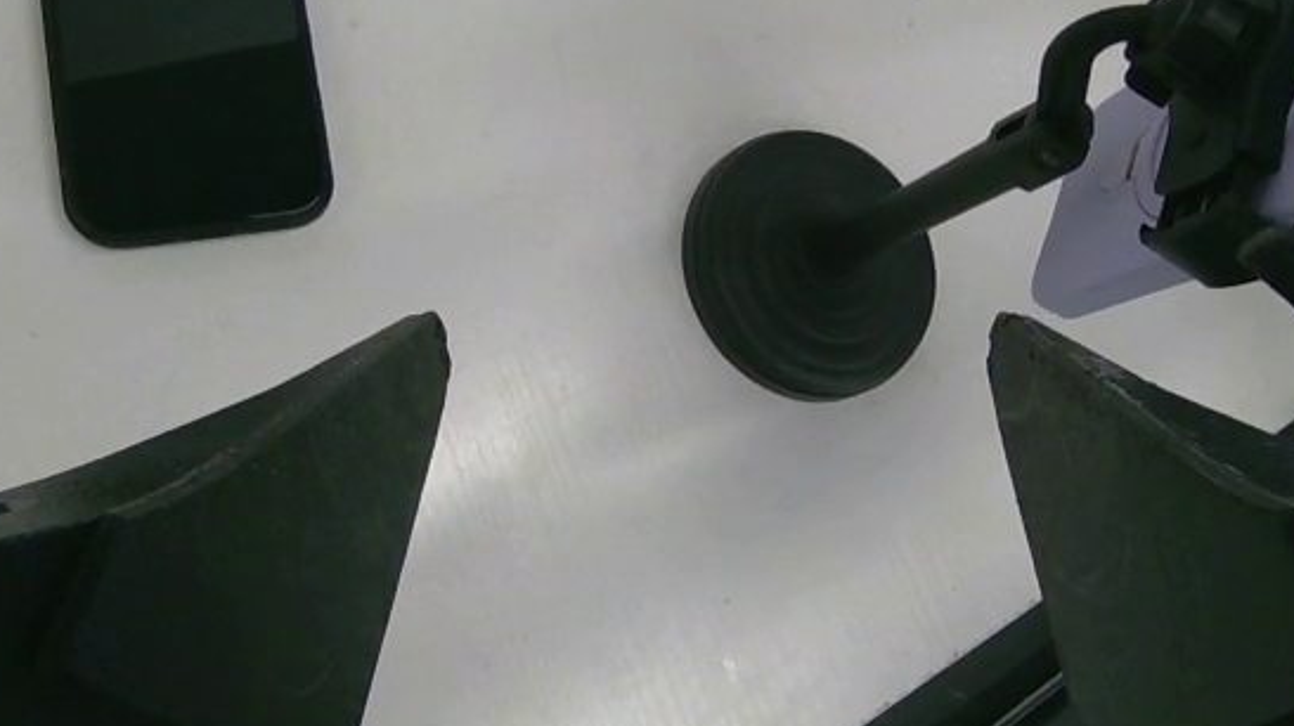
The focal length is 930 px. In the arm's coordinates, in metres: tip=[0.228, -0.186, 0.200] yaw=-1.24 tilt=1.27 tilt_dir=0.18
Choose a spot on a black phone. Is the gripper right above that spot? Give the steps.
Black phone: pixel (183, 65)
Going straight down, the gripper lands at: (482, 455)
Offset right in the picture ≈ -0.108 m
Offset up in the picture ≈ 0.115 m
Picture right, in the arm's axes = (cos(yaw), sin(yaw)) = (cos(-1.24), sin(-1.24)) = (0.325, -0.946)
Picture up, in the arm's axes = (-sin(yaw), cos(yaw)) = (0.946, 0.325)
Move = offset right · picture right + offset up · picture up = -0.108 · (0.325, -0.946) + 0.115 · (0.946, 0.325) = (0.074, 0.140) m
Target = tip + move = (0.228, -0.186) + (0.074, 0.140) = (0.302, -0.046) m
Distance to move = √(0.074² + 0.140²) = 0.158 m
Lined up (within 0.02 m)? 0.158 ≥ 0.02, so no
